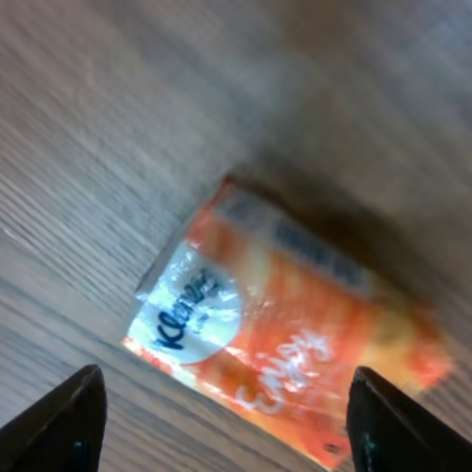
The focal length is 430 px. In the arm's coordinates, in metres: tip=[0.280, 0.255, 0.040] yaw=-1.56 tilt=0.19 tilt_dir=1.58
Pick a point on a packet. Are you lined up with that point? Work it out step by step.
Packet: at (268, 315)
Where the gripper would land: (233, 353)
Offset right in the picture ≈ 0.008 m
Offset up in the picture ≈ 0.012 m
Picture right, in the arm's axes = (cos(yaw), sin(yaw)) = (cos(-1.56), sin(-1.56)) = (0.011, -1.000)
Picture up, in the arm's axes = (-sin(yaw), cos(yaw)) = (1.000, 0.011)
Move = offset right · picture right + offset up · picture up = 0.008 · (0.011, -1.000) + 0.012 · (1.000, 0.011) = (0.012, -0.008) m
Goal = tip + move = (0.280, 0.255) + (0.012, -0.008) = (0.292, 0.247) m
Length of the move = √(0.012² + (-0.008)²) = 0.014 m
Lined up (within 0.02 m)? 0.014 < 0.02, so yes
